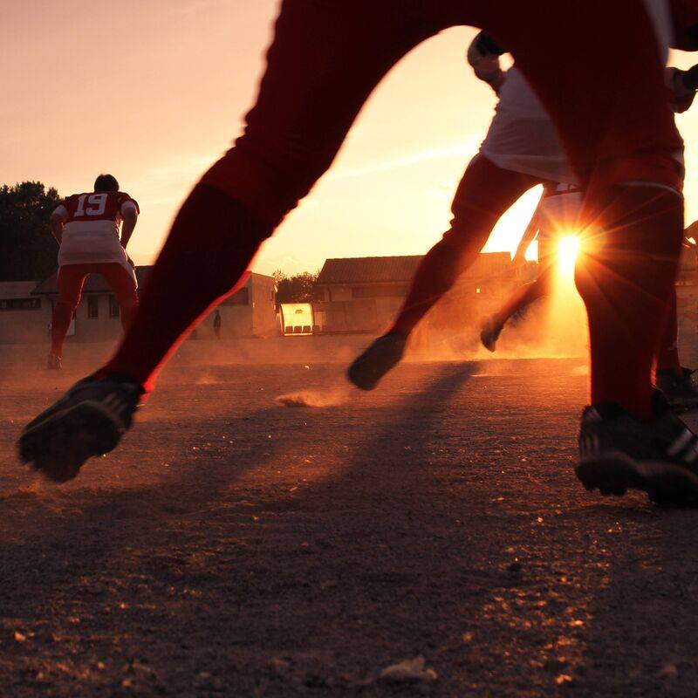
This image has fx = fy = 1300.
line length the black cleat @ column 79, row 426 to the small rock @ column 408, row 672	0.73m.
line length the red sock @ column 628, row 290 to the point at column 146, row 376	0.83m.
line length the point at column 496, row 204 to the point at column 551, row 155	0.19m.
the small rock @ column 408, row 672 observed depth	1.60m.
farther from viewpoint the point at column 551, row 155 vs the black cleat @ column 79, row 426	The point at column 551, row 155.
